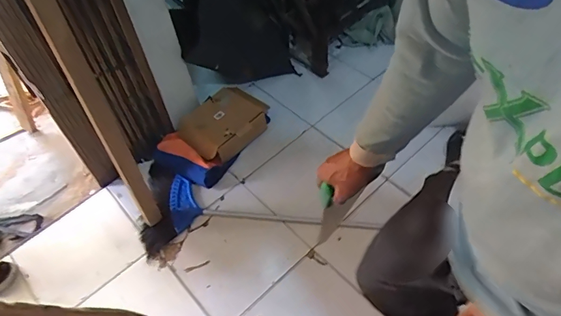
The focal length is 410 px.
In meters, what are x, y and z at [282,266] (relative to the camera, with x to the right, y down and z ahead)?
(0.005, 0.354, 1.355)

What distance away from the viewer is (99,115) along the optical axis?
1.395 metres

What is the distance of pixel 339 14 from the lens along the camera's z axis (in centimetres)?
191.3

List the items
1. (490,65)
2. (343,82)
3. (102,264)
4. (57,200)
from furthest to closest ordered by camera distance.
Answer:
(343,82) → (57,200) → (102,264) → (490,65)

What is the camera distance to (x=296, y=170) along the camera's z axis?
158.9 centimetres

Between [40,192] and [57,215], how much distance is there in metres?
0.145

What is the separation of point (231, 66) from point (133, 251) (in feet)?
2.615

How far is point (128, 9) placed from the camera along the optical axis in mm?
1325

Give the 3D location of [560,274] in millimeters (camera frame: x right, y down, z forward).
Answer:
(210, 87, 310)

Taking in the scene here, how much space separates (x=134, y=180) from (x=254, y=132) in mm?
486

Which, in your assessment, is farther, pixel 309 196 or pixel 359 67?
pixel 359 67

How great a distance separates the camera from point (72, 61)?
1.216m

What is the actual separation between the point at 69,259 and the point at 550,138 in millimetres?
1460

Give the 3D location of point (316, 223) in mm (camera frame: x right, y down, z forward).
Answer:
(124, 228, 1436)

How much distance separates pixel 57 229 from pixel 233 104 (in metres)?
0.784

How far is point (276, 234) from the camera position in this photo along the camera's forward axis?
4.683ft

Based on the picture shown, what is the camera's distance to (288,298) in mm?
1299

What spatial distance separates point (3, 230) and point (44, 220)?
0.436 ft

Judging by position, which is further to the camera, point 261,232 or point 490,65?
point 261,232

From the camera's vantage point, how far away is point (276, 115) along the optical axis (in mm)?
1700

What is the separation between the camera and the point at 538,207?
29.2cm

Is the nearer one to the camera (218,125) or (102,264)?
(102,264)

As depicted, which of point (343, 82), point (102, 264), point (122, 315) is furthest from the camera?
point (343, 82)
